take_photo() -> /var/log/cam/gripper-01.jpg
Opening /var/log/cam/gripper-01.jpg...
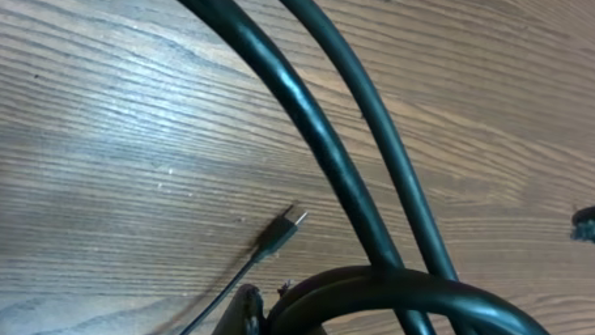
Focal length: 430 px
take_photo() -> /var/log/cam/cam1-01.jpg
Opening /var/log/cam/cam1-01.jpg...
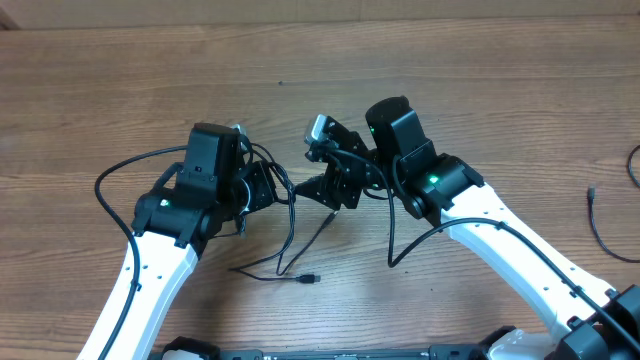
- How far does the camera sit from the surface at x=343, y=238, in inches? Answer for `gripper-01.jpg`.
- around 13.1 inches
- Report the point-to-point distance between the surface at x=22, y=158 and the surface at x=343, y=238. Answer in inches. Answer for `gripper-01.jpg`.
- around 8.7 inches
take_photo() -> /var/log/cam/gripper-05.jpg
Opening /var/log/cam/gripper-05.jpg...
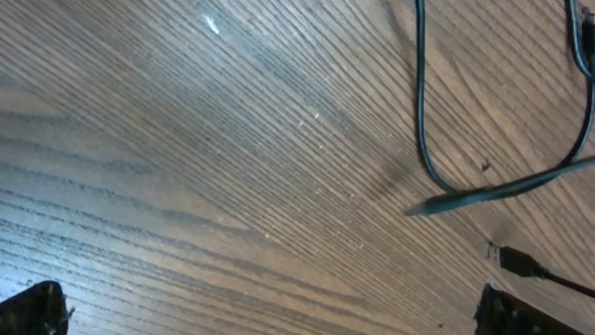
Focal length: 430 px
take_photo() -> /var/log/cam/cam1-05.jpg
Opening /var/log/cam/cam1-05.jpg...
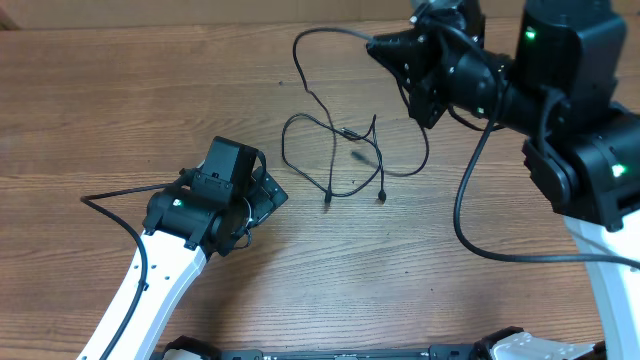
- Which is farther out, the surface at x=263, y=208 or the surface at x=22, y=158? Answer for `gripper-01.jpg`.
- the surface at x=263, y=208
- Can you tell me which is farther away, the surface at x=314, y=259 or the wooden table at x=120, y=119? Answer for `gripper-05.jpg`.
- the surface at x=314, y=259
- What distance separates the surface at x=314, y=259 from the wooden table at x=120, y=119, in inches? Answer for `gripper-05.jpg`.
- around 5.9 inches
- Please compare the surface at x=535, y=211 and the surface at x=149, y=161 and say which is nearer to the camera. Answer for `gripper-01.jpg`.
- the surface at x=149, y=161
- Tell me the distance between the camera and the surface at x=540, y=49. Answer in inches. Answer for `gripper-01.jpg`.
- around 17.3 inches
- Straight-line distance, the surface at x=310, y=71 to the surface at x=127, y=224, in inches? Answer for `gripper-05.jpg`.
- around 5.3 inches
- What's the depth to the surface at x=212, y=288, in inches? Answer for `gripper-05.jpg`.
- around 10.4 inches
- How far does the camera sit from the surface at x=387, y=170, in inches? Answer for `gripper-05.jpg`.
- around 11.1 inches
